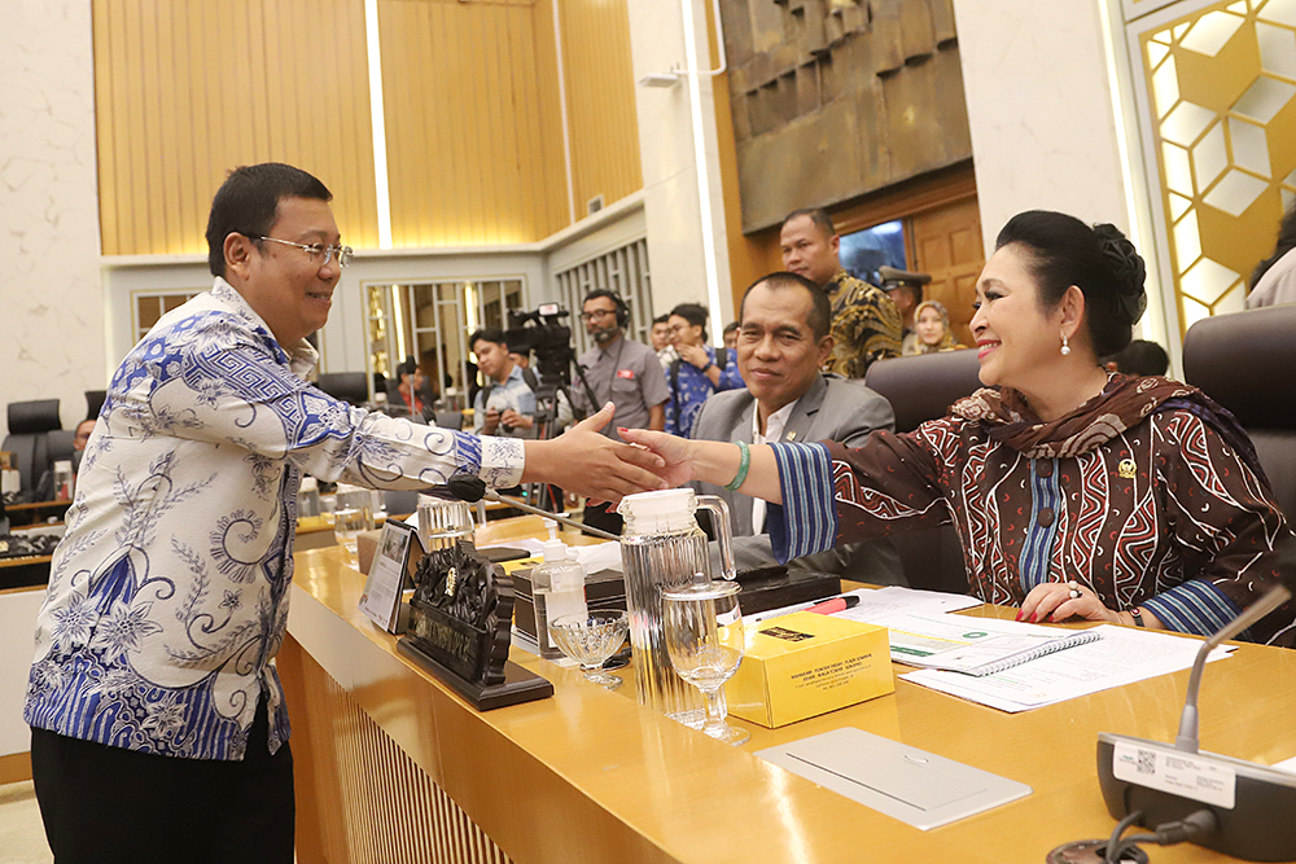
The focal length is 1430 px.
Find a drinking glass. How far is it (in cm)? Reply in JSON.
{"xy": [706, 645], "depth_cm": 155.8}
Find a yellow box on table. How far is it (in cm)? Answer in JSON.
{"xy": [809, 669], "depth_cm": 162.2}
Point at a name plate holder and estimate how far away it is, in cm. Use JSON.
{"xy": [468, 628], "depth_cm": 176.3}
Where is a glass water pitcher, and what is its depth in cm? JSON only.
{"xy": [656, 571], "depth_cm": 164.7}
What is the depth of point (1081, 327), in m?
2.290
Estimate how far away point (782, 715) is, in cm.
160.1
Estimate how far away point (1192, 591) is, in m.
2.081
